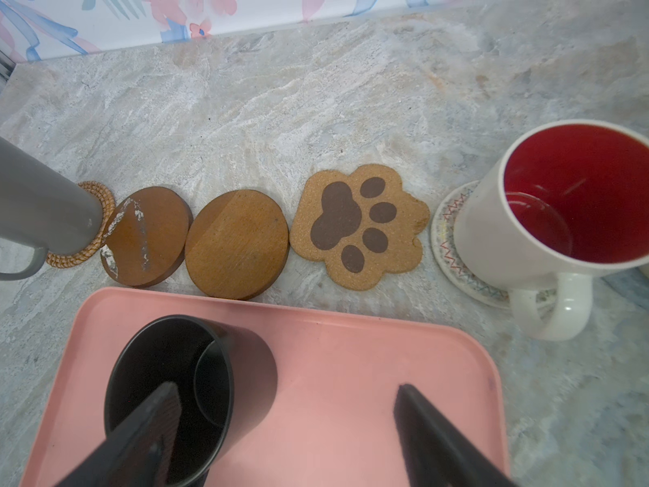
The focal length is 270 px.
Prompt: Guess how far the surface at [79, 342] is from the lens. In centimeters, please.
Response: 24.8 cm.

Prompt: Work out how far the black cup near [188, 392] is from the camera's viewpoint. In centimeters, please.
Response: Approximately 21.4 cm.

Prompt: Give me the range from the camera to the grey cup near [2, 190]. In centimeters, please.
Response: Close to 19.3 cm.

